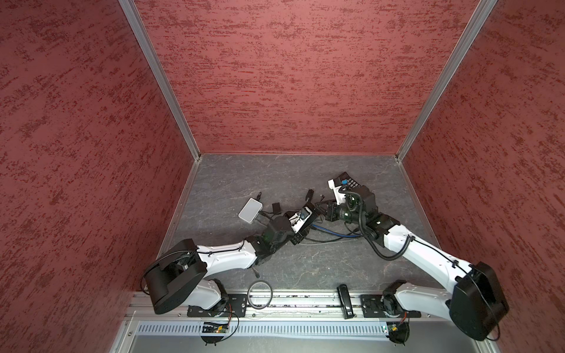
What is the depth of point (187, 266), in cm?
44.0
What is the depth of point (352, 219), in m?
0.677
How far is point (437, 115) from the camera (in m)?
0.985
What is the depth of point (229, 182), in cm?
111.3
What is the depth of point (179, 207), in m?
1.071
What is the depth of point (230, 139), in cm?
119.6
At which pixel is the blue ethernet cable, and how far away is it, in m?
(321, 228), 0.947 m
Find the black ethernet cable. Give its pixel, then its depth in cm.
(262, 212), 98.0 cm
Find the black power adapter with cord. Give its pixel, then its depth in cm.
(276, 206), 100.7 cm
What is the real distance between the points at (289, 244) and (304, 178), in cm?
37.2
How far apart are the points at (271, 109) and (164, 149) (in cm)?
52.6
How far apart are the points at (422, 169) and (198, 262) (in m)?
1.102
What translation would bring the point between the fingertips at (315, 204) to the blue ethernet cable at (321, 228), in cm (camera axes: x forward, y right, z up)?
14.9, 4.3, -12.7
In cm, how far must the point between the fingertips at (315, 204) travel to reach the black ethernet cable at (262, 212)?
29.2
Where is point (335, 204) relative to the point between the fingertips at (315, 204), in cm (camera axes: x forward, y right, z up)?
-9.2, 5.3, 1.4
